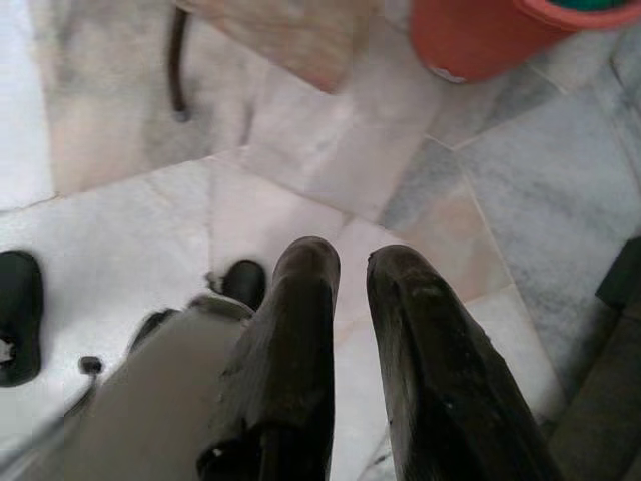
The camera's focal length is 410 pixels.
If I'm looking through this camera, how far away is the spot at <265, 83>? 623 mm
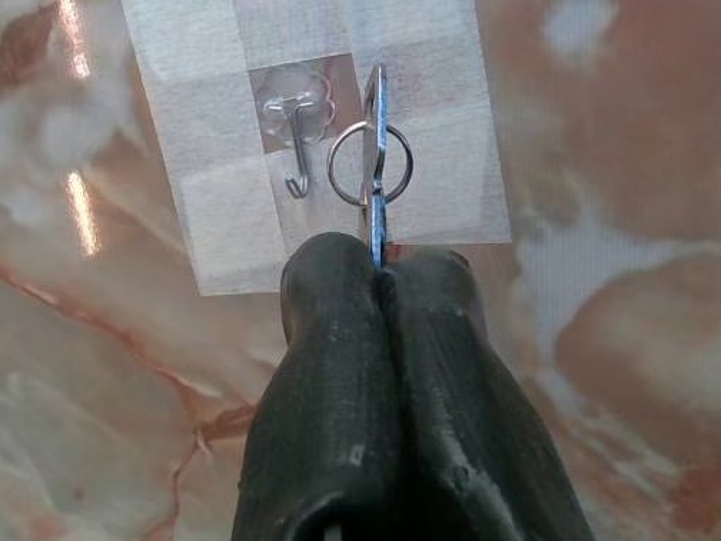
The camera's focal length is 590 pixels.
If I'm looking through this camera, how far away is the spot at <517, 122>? 155 mm
